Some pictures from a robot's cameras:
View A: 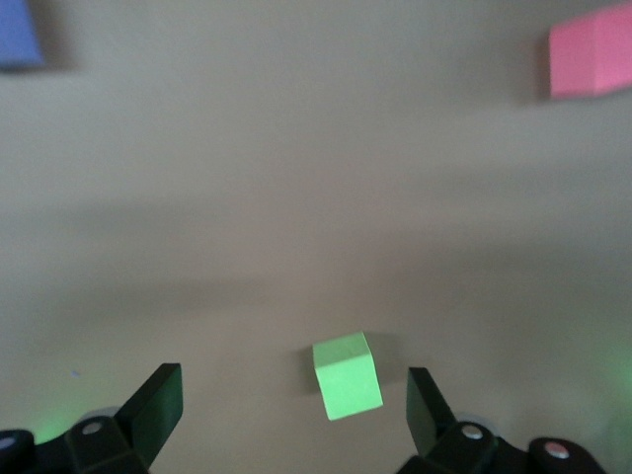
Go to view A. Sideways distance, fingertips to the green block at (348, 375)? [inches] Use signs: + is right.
1.6
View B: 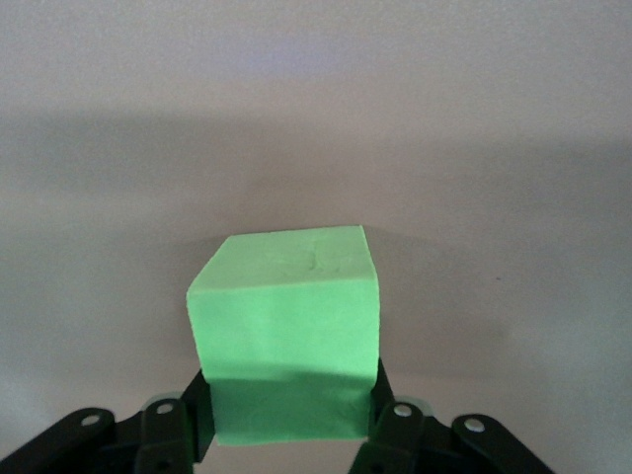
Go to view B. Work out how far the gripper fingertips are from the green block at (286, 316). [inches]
2.5
